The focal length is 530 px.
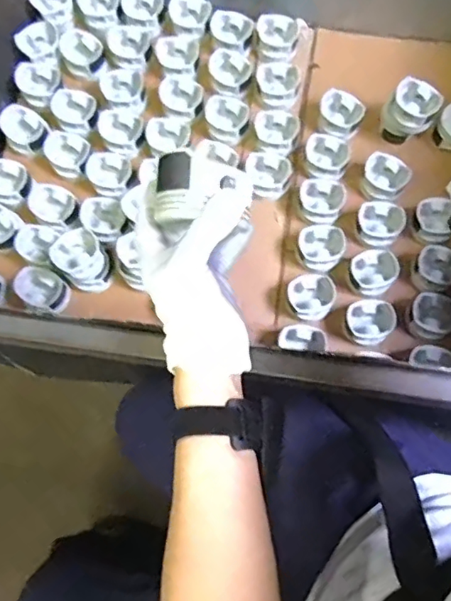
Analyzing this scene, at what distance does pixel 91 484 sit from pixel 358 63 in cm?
104.9

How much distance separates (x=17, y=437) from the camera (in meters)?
1.200

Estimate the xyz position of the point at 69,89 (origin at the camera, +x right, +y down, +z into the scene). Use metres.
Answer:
(-0.275, -0.373, 0.978)

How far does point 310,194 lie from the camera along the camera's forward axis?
928 millimetres

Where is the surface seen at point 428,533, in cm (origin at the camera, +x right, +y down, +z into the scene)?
(14.9, 17.1, 36.9)

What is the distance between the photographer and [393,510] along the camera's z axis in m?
0.392

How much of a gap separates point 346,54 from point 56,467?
106.8 centimetres

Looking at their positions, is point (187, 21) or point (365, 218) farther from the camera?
point (187, 21)

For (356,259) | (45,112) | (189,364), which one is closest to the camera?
(189,364)

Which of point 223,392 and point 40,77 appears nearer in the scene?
point 223,392

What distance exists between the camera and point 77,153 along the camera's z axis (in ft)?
3.107

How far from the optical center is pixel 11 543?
3.589 ft

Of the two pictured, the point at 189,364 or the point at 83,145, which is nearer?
the point at 189,364

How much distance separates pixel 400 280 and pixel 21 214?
664 mm

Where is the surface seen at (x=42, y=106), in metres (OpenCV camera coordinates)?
(-0.322, -0.340, 0.974)

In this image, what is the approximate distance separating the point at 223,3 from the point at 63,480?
104.3 centimetres

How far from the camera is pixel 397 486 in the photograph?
408 mm

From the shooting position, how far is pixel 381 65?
1.041 m

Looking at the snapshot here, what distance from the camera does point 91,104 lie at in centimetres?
97.5

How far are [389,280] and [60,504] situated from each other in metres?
0.862

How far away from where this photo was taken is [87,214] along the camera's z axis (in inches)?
36.15

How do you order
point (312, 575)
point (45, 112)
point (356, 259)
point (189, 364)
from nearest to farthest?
point (189, 364)
point (312, 575)
point (356, 259)
point (45, 112)

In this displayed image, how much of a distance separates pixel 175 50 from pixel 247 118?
191 millimetres
